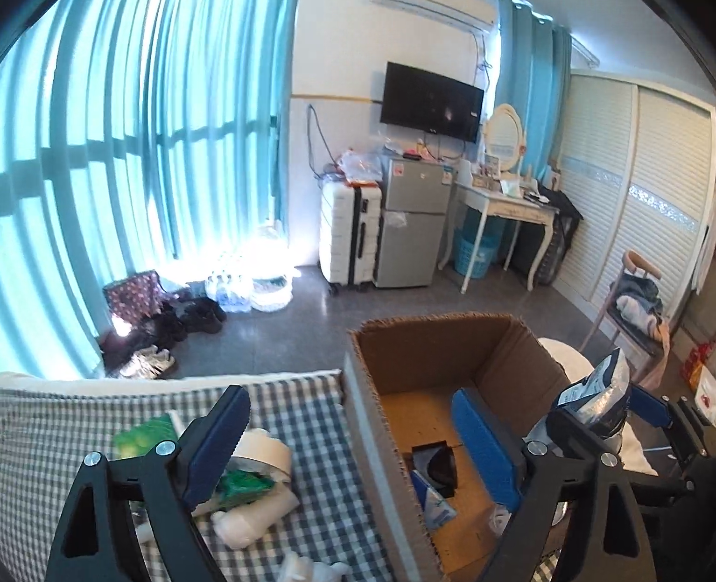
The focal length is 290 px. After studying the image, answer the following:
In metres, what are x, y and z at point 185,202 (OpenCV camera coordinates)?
(-1.157, -0.622, 1.633)

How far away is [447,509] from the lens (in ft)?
0.709

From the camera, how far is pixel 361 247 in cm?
161.5

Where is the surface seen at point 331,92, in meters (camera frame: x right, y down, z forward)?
(-0.150, -1.227, 1.459)

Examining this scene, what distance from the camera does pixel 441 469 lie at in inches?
10.83

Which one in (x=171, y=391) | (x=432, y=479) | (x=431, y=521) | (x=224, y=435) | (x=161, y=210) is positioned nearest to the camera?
(x=224, y=435)

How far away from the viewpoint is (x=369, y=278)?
1.762 m

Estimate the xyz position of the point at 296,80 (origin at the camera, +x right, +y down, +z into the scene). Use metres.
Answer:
(-0.355, -1.281, 1.375)

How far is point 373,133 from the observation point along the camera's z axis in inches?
64.81

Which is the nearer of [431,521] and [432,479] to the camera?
[431,521]

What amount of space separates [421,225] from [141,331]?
5.358ft

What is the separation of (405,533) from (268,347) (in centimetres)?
124.5

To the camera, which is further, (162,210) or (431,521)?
(162,210)

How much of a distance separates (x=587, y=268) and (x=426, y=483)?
2420 millimetres

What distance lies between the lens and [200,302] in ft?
4.571

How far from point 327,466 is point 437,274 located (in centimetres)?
192.4

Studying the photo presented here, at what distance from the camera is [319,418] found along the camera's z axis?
0.358 meters

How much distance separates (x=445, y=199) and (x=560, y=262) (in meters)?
1.322

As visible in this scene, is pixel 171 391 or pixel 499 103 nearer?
pixel 171 391

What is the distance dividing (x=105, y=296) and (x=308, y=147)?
1.464 metres

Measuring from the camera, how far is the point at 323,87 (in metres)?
1.432

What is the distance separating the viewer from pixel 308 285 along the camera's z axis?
180.5 centimetres

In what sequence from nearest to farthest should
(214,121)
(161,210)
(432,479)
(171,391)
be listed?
(432,479) → (171,391) → (214,121) → (161,210)
